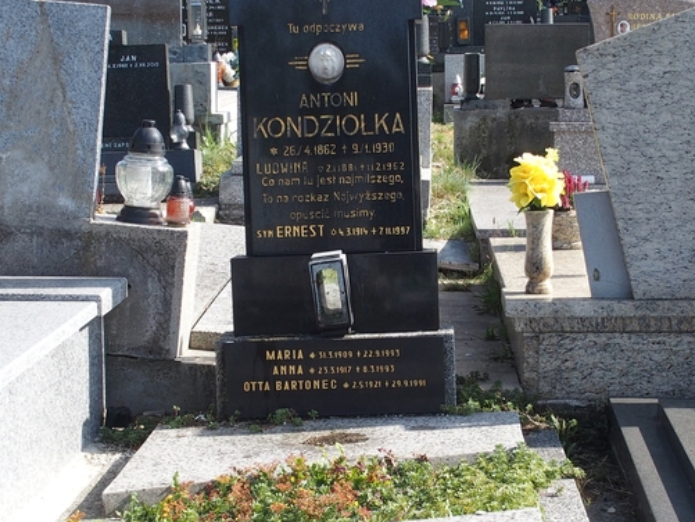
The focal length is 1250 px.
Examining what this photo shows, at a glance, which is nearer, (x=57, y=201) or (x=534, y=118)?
(x=57, y=201)

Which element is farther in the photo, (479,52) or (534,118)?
(479,52)

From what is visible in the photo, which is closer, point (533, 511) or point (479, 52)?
point (533, 511)

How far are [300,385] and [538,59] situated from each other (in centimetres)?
893

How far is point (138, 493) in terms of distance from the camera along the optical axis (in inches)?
168

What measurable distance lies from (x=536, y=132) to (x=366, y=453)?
8.85m

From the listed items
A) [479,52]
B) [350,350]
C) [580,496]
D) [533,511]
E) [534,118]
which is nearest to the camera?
[533,511]

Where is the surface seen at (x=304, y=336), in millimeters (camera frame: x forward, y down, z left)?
(5308, 322, 182)

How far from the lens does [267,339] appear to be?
528 centimetres

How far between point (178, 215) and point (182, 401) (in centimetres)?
100

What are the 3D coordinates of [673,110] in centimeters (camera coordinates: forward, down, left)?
(536, -65, -140)

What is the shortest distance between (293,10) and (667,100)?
164cm

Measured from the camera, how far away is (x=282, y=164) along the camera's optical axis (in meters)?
5.40

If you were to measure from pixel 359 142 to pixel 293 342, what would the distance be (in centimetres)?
90

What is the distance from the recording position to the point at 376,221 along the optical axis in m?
5.43

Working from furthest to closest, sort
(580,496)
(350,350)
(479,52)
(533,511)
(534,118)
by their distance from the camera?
(479,52)
(534,118)
(350,350)
(580,496)
(533,511)

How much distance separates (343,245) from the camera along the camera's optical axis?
5.42 metres

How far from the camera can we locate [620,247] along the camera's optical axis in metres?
5.50

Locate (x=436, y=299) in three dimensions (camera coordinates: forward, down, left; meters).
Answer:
(5.36, 0.16, -0.38)

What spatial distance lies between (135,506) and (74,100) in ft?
7.57

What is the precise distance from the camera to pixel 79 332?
531 cm

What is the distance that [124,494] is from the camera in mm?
4285

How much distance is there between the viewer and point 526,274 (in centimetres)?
581
